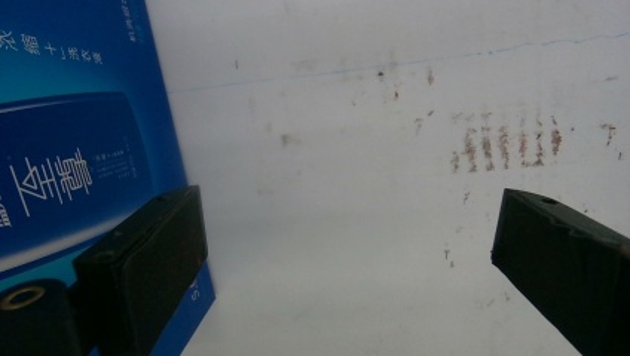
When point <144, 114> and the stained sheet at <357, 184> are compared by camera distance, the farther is the stained sheet at <357, 184>.
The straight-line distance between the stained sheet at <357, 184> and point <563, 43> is 6 inches.
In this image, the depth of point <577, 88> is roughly 8 inches.
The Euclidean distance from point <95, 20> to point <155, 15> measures 2 inches.
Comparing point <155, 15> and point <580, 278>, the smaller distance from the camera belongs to point <580, 278>.
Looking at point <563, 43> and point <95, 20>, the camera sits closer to point <95, 20>.
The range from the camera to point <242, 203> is 9 inches.
